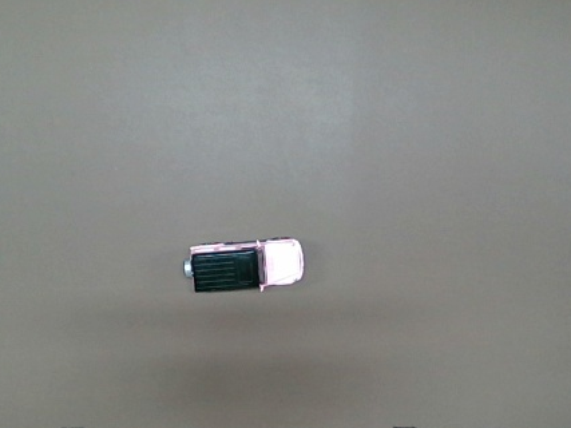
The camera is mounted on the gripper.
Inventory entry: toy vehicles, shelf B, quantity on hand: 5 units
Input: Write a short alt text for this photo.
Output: Toy vehicle on a grey surface
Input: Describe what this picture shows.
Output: A small toy vehicle with a dark roof and a pale pink front sits on a plain grey surface, seen from above.
Input: What distance separates point column 43, row 244 from the camera (mm)? Leave out the unit.
Output: 584
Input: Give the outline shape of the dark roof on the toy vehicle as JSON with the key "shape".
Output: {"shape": "rectangle"}
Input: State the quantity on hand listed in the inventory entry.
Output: The quantity on hand is 5 units.
